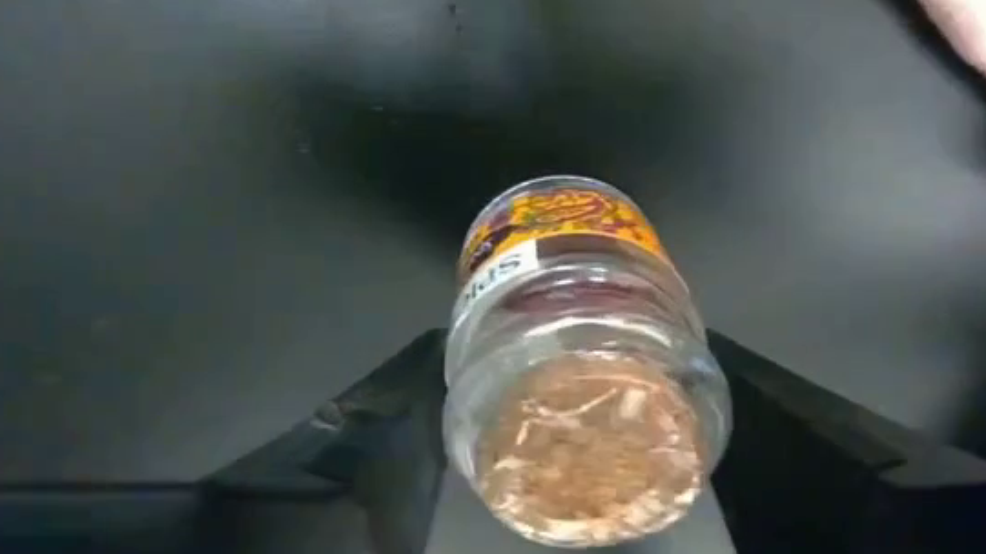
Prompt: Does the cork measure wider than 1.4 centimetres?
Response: Yes

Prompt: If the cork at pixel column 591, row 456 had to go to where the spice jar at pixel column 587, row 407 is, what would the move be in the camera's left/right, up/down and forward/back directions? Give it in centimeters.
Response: 0.1 left, 0.7 up, 0.3 back

